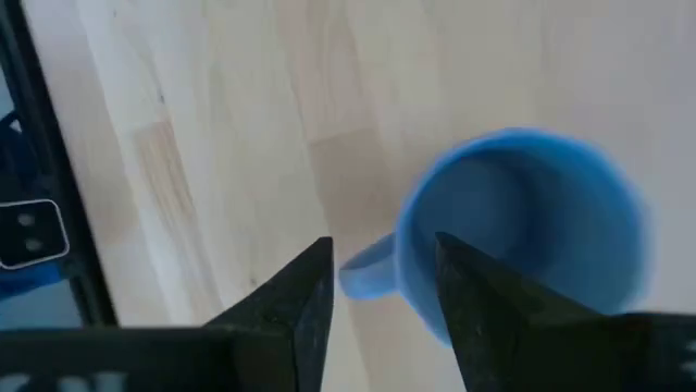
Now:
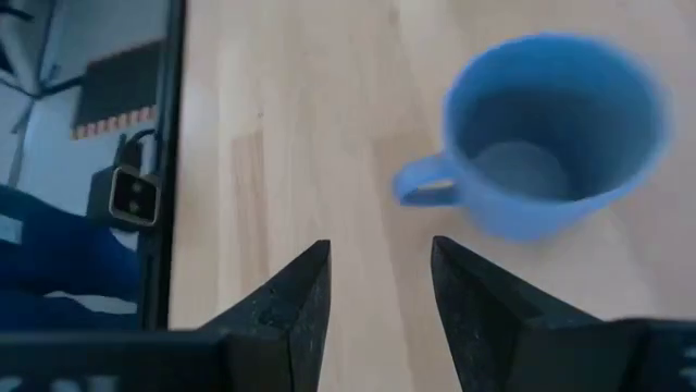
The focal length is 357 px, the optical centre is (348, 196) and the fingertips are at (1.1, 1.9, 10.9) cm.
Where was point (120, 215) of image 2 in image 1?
[19, 265]
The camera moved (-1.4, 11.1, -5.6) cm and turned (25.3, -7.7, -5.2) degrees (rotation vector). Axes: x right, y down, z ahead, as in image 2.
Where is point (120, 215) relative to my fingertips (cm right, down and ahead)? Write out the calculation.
Match in image 1: (19, 265)
Lens distortion: small
With the camera's turn undone = (19, 265) rotated by (-25.3, 7.7, 5.2) degrees = (40, 403)
Disparity in y = 403 − 215 = 188 px
Pixels from centre = 403 − 196 = 207 px
Depth = (focal length × move down − pixels from centre × move ahead) ÷ disparity = (357 × 11.1 − 207 × (-5.6)) ÷ 188 = (3962.7 − (-1159.2)) ÷ 188 = 5121.9 ÷ 188 = 27.2 cm
Right of the camera ≈ -17.6 cm
Down from the camera ≈ 1.5 cm
Offset = (right, down, depth) − fingertips = (-17.6, 1.5, 27.2) − (1.1, 1.9, 10.9) = (-18.7, -0.4, 16.3) cm
If I closed now, would that point be between the fingertips? no
